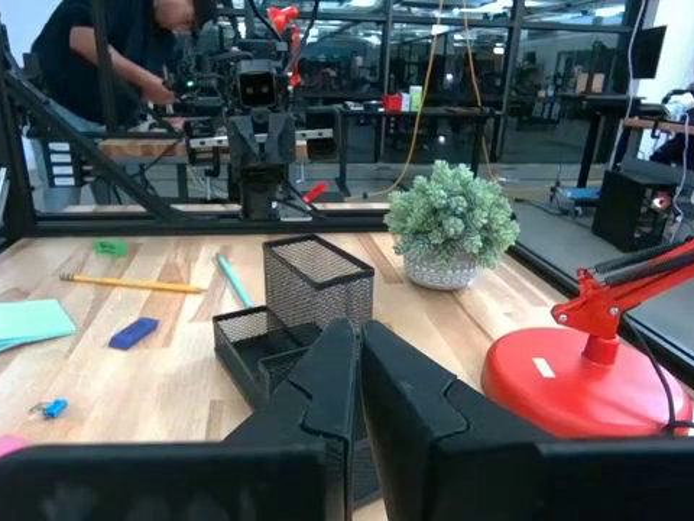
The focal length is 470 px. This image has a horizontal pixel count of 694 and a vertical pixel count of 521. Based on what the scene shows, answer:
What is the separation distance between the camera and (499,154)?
190.32 inches

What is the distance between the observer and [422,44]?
14.100 feet

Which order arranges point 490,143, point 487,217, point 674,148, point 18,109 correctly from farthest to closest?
point 490,143
point 674,148
point 18,109
point 487,217

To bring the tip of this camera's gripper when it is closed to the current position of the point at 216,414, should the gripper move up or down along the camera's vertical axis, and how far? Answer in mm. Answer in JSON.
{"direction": "down", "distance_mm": 99}

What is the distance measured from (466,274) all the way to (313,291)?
0.257m

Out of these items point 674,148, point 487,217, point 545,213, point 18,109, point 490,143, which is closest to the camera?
point 487,217

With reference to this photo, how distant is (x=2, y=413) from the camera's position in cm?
34.0

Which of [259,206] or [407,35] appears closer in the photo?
[259,206]

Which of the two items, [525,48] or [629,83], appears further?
[525,48]

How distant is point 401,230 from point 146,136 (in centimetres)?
153.2

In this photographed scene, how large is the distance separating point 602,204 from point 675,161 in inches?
23.85

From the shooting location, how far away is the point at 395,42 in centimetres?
426.5

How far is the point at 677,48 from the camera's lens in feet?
12.781

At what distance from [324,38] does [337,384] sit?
178.88 inches

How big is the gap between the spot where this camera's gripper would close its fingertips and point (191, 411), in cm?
29.3

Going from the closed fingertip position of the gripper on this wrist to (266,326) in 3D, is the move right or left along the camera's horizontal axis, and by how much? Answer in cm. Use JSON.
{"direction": "left", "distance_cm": 8.1}

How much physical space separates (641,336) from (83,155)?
0.742 metres

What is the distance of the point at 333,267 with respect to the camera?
401 mm

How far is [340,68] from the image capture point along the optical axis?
4253mm

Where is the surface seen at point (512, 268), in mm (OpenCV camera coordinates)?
(224, 11, 654)

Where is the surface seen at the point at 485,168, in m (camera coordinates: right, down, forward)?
(1.392, -0.933, 4.848)

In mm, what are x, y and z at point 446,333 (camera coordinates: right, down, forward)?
(101, 75, 491)

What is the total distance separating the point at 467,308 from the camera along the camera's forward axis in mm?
540

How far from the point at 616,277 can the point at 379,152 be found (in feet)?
15.066

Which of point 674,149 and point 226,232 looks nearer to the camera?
point 226,232

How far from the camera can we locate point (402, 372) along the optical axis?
0.080 m

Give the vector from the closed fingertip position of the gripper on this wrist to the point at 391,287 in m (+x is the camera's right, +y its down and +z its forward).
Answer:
(0.048, 0.015, 0.474)
